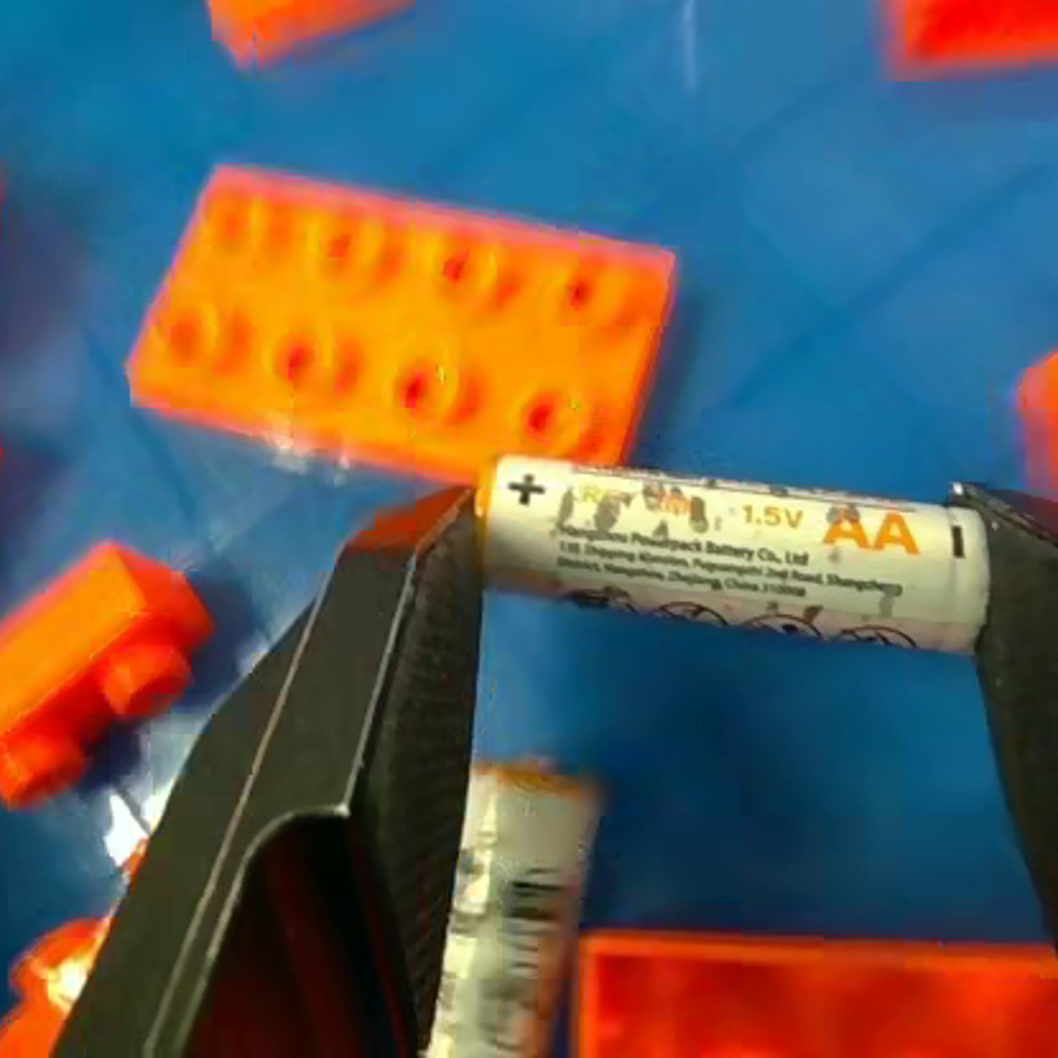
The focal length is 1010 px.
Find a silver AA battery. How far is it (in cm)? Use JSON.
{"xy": [732, 554], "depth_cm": 9.6}
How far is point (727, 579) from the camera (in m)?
0.096
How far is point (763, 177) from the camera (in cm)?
13.9
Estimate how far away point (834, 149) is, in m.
0.139
